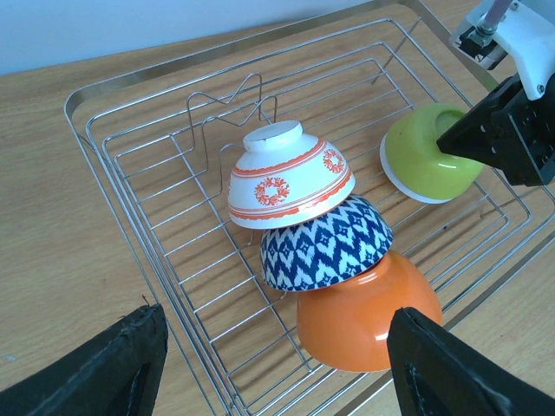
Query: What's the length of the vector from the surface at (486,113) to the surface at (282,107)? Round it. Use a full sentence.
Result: Between the surface at (486,113) and the surface at (282,107), the distance is 0.24 m.
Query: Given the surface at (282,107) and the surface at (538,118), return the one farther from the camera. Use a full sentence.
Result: Comparing the surface at (538,118) and the surface at (282,107), the more distant object is the surface at (282,107).
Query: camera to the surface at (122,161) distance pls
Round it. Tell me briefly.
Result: The depth at the surface at (122,161) is 0.37 m.
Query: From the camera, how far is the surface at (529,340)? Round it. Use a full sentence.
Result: Along the camera's viewing axis, the surface at (529,340) is 0.38 m out.
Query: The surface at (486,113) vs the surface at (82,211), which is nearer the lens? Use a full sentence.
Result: Of the surface at (486,113) and the surface at (82,211), the lower depth value goes to the surface at (486,113).
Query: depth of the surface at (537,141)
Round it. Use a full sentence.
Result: The z-distance from the camera to the surface at (537,141) is 0.24 m.
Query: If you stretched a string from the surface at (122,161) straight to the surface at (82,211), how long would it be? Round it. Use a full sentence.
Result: Measured in 3D, the distance from the surface at (122,161) to the surface at (82,211) is 0.07 m.
